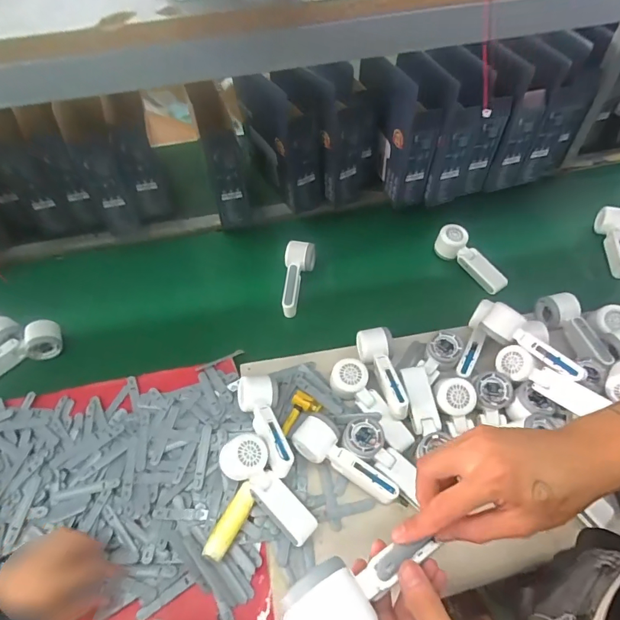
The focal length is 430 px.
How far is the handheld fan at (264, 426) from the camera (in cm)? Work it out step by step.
Endpoints: (253, 376), (279, 478)
Real span ~ 16.1 cm
Span in pixels = sqrt((279 - 253)**2 + (478 - 376)**2) = 105 px
Depth = focal length * real span / span in pixels = 430 * 16.1 / 105 = 65.9 cm
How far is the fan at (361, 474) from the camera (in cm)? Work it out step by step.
Endpoints: (301, 423), (389, 504)
Real span ~ 17.4 cm
Span in pixels = sqrt((389 - 301)**2 + (504 - 423)**2) = 120 px
Depth = focal length * real span / span in pixels = 430 * 17.4 / 120 = 62.3 cm
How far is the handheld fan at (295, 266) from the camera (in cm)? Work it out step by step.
Endpoints: (296, 241), (291, 318)
Real span ~ 15.4 cm
Span in pixels = sqrt((296 - 291)**2 + (318 - 241)**2) = 77 px
Depth = focal length * real span / span in pixels = 430 * 15.4 / 77 = 86.0 cm
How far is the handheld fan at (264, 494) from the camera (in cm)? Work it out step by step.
Endpoints: (228, 443), (314, 531)
Real span ~ 17.1 cm
Span in pixels = sqrt((314 - 228)**2 + (531 - 443)**2) = 123 px
Depth = focal length * real span / span in pixels = 430 * 17.1 / 123 = 59.8 cm
